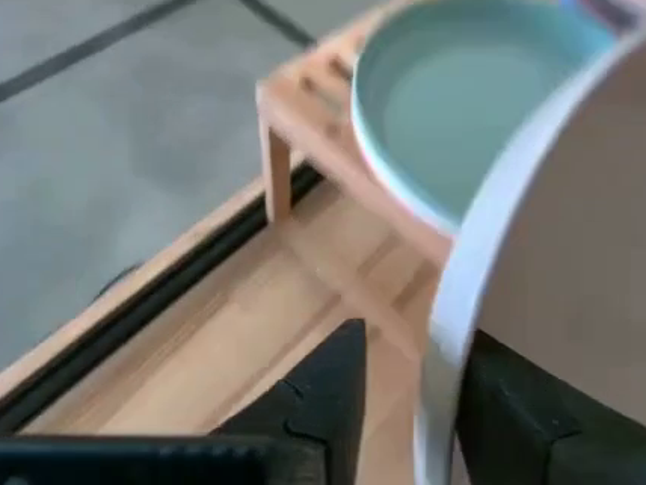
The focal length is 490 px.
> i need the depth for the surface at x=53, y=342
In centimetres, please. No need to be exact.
38 centimetres
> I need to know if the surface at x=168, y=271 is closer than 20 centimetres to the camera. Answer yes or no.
No
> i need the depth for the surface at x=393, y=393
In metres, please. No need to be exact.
0.38 metres
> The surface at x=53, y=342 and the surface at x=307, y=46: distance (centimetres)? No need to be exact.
162 centimetres
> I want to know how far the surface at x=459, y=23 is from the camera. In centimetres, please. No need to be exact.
30 centimetres
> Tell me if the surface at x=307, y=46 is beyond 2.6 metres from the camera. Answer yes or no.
No
